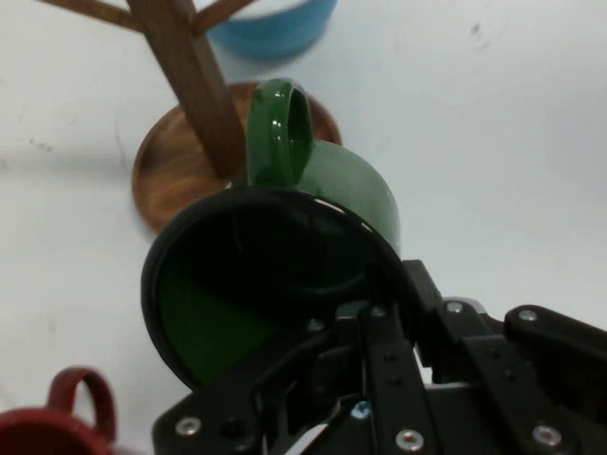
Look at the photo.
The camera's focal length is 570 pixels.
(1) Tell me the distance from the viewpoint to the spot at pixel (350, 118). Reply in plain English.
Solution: I'd say 16.9 inches.
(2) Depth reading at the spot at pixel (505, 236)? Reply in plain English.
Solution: 14.4 inches from the camera.
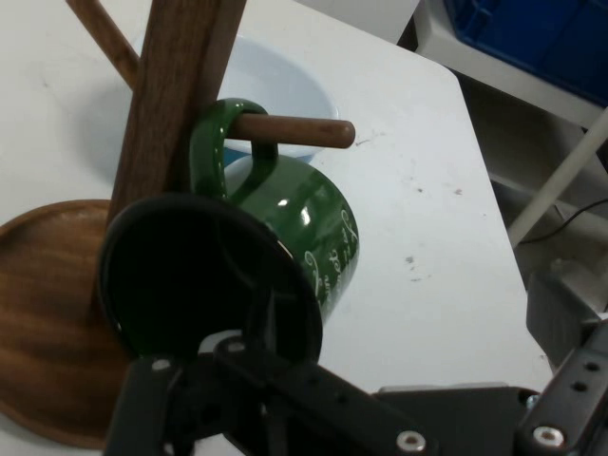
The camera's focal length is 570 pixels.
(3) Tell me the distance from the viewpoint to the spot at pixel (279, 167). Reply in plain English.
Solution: I'd say 9.3 inches.
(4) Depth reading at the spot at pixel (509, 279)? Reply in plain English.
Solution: 18.6 inches from the camera.
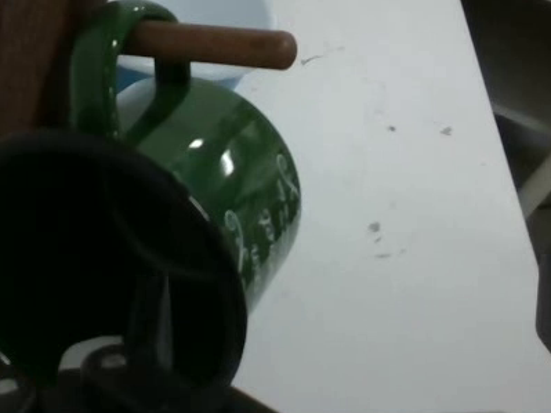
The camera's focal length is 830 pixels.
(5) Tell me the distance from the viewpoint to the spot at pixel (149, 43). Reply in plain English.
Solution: I'd say 8.9 inches.
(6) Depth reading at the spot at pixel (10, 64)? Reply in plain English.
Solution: 9.9 inches from the camera.
